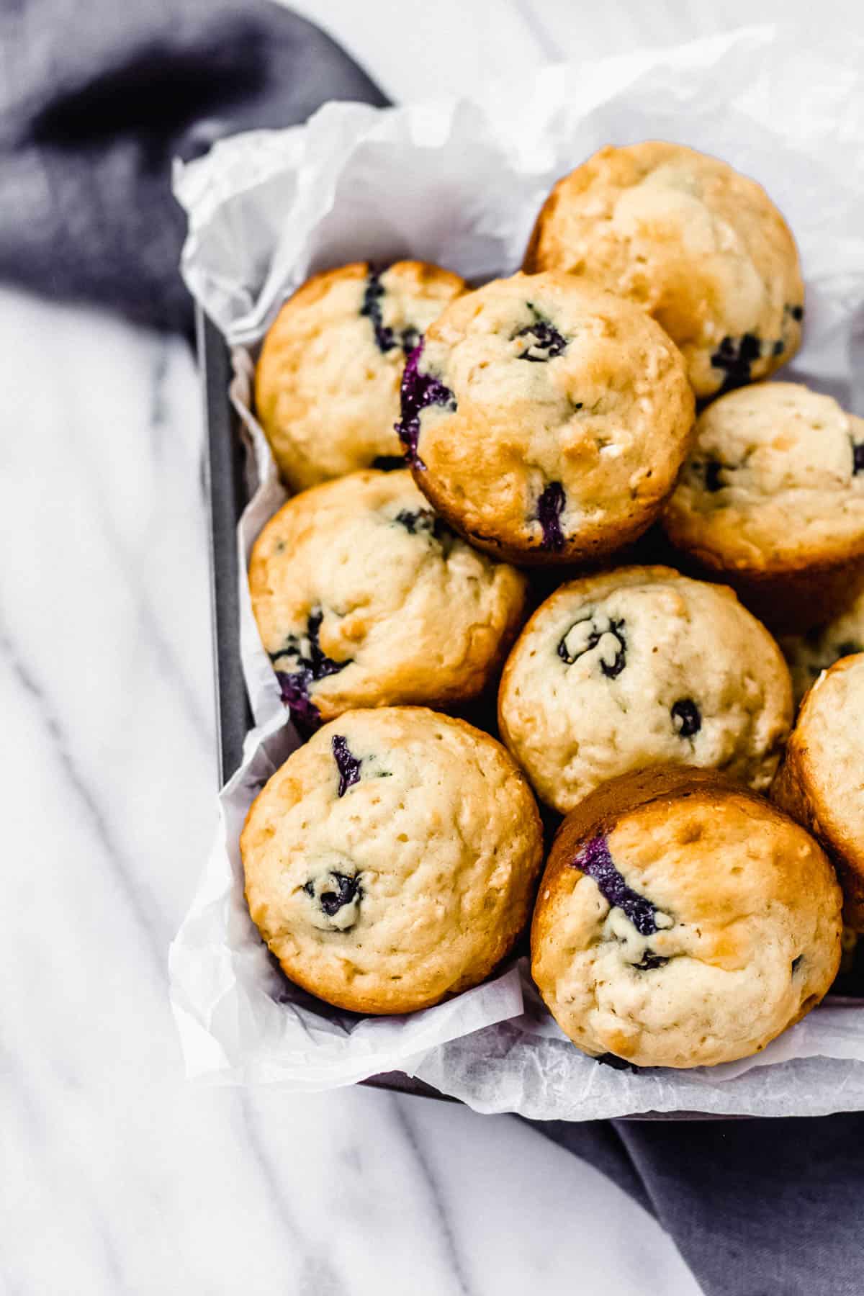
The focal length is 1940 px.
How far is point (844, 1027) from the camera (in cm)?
46.6
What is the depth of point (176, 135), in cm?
58.3
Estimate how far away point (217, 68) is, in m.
0.577
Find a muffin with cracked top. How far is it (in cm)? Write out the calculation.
Pixel: (393, 860)
Edges: (309, 989), (476, 730)
Size in pixels = sqrt((476 - 309)^2 + (989 - 730)^2) = 308 px
Actual size: about 7.2 cm
Depth = focal length * actual size / size in pixels = 1940 * 7.2 / 308 = 45.4 cm
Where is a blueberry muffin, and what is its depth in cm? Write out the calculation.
Pixel: (682, 921)
Edges: (531, 950), (837, 893)
Size in pixels = sqrt((837 - 531)^2 + (950 - 893)^2) = 311 px
Actual size: about 6.8 cm
Depth = focal length * actual size / size in pixels = 1940 * 6.8 / 311 = 42.4 cm
